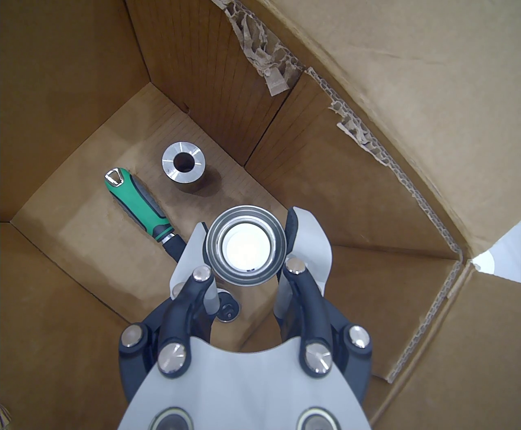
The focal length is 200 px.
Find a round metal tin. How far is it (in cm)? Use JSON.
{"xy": [245, 246], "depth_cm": 9.2}
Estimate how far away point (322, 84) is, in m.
0.092
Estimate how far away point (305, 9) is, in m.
0.082
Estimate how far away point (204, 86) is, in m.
0.155
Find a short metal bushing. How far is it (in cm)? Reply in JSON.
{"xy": [183, 162], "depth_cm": 18.9}
